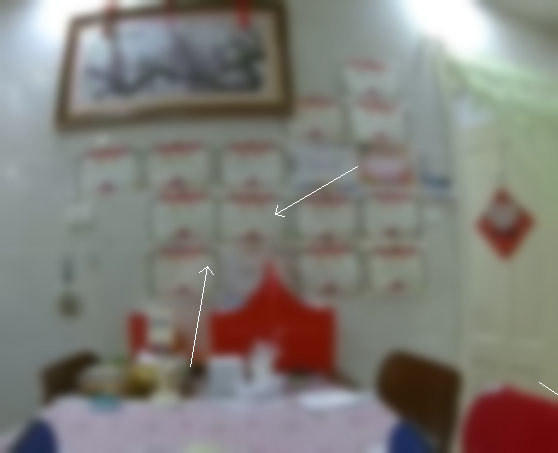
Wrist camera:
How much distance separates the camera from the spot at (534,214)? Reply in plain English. The depth is 2.05 m.
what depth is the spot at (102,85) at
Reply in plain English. It's roughly 1.54 m from the lens.
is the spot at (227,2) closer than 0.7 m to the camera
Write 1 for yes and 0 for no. 0
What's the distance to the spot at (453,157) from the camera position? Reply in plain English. Its depth is about 1.67 m.
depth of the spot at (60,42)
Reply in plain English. 1.56 m, roughly.
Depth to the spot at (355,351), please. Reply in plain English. The depth is 1.51 m.
